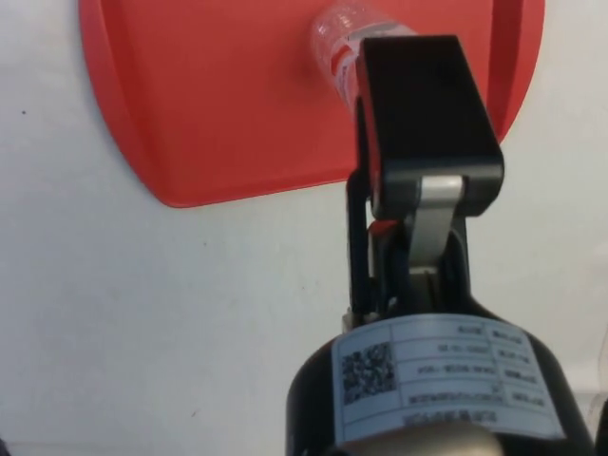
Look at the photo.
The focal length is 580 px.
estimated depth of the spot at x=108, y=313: 0.627 m
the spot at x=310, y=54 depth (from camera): 0.517 m
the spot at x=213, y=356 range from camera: 0.683 m
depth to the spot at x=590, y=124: 0.609 m
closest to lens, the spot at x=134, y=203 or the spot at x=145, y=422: the spot at x=134, y=203
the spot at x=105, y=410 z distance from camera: 0.697 m
